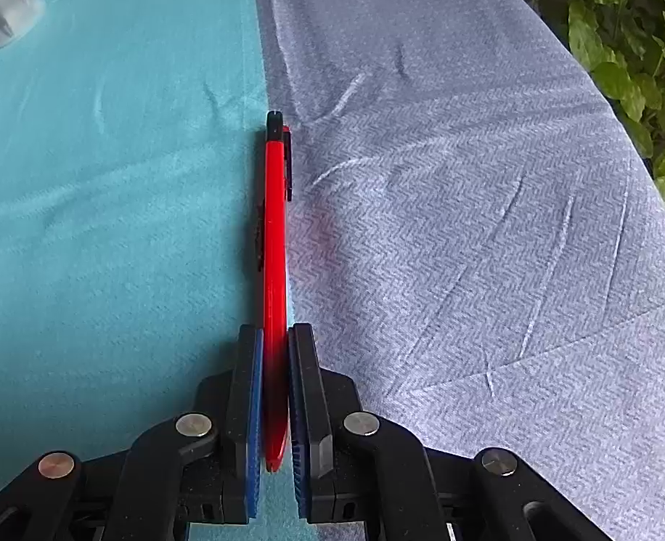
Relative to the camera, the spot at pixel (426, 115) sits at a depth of 164 mm.
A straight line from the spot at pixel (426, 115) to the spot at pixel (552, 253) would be 71 mm long.
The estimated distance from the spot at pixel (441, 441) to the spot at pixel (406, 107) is 123 mm.
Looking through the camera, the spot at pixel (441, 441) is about 115 mm away.
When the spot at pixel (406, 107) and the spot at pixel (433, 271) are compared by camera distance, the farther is the spot at pixel (406, 107).
